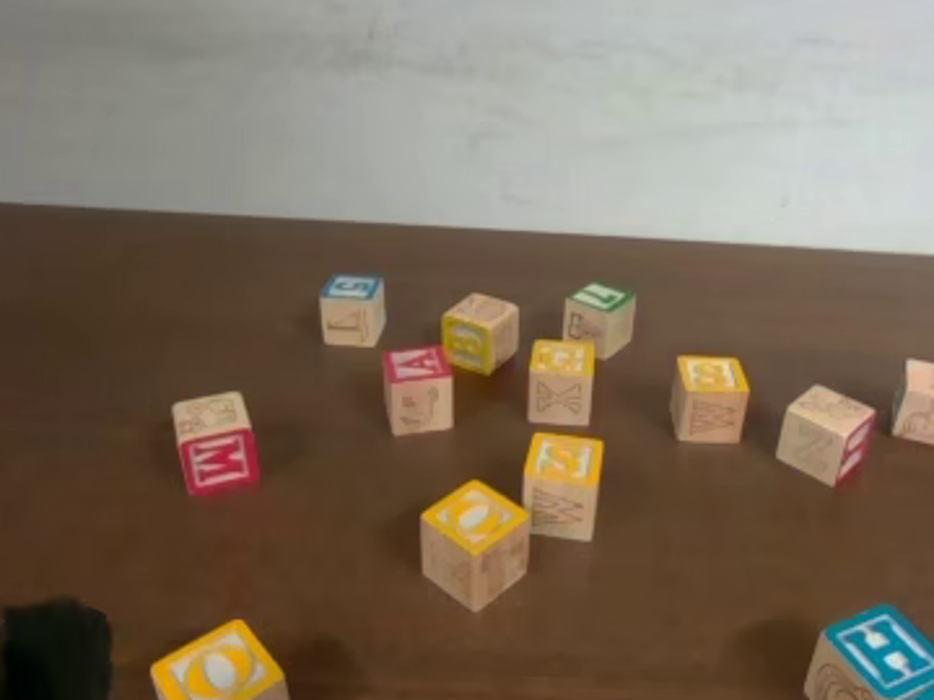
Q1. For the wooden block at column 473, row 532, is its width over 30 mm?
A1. Yes.

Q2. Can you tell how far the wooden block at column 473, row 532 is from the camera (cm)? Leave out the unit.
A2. 30.9

